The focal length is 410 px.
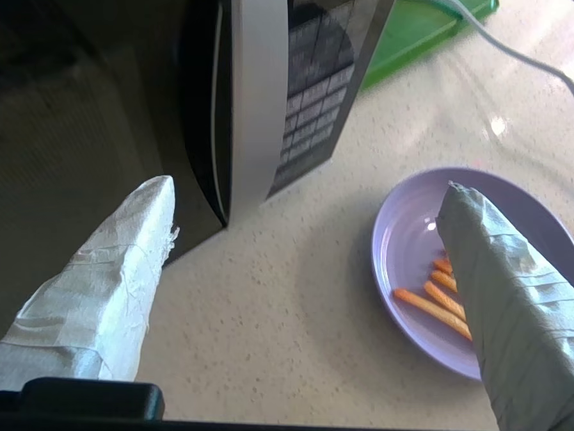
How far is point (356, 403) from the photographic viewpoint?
1.090 ft

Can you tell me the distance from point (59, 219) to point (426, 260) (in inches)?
11.83

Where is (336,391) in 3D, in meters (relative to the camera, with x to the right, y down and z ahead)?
(0.039, 0.142, 0.332)

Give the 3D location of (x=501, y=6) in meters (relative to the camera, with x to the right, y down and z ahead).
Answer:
(0.270, -0.264, 0.527)

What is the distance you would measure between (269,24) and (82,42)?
0.072 m

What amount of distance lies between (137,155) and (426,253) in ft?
0.897

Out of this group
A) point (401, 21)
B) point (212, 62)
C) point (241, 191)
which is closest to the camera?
point (212, 62)

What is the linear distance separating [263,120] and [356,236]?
0.203 m

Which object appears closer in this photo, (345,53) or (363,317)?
(345,53)

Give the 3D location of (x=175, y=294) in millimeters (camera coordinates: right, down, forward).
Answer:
(-92, 64, 332)

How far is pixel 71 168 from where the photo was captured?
0.190 m

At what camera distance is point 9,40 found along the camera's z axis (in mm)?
128

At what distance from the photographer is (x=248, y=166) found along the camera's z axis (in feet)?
0.755

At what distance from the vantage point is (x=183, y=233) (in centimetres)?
31.9

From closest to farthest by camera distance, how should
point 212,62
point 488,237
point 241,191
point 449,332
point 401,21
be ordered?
point 488,237 < point 212,62 < point 241,191 < point 449,332 < point 401,21

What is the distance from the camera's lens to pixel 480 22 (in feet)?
1.674

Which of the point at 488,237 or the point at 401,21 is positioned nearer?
the point at 488,237

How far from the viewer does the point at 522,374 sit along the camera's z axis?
0.086m

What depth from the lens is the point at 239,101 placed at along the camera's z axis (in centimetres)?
18.7

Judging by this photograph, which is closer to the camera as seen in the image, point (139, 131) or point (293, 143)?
point (139, 131)

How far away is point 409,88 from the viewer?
1.505 ft

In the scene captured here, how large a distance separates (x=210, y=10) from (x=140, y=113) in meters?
0.057

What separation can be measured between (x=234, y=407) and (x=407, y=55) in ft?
1.286
